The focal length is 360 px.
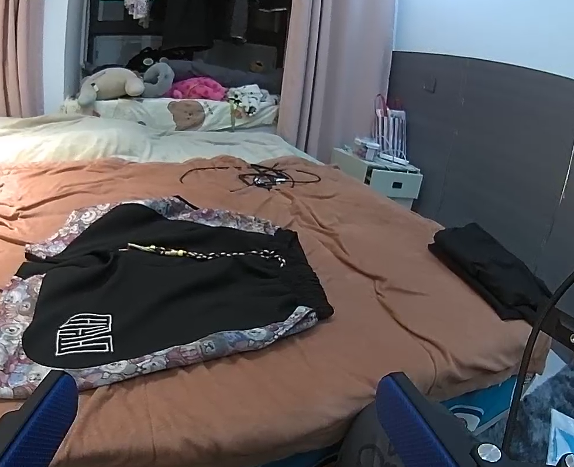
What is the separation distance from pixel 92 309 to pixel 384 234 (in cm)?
68.1

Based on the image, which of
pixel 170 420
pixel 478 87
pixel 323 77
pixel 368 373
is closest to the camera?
pixel 170 420

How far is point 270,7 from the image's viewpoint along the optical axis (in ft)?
6.701

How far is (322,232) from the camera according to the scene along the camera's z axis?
2.693 feet

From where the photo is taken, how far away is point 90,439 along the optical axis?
0.848 feet

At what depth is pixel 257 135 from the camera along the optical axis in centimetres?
182.4

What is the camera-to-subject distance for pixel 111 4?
6.707 ft

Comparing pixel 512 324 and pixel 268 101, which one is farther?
pixel 268 101

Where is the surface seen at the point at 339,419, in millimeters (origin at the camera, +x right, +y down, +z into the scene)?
(66, 203, 364)

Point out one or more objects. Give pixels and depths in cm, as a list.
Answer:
- brown bedspread (220,407): 33.8 cm

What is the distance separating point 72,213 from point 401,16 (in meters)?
2.264

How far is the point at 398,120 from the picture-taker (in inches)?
79.16

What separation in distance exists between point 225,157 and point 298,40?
0.997 metres

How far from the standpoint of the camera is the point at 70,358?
33.4 cm

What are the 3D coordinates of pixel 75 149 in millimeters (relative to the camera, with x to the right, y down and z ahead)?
(-694, -299, 1041)

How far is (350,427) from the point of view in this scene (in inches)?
14.75

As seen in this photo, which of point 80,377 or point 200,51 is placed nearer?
point 80,377

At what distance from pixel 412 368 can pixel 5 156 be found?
50.17 inches
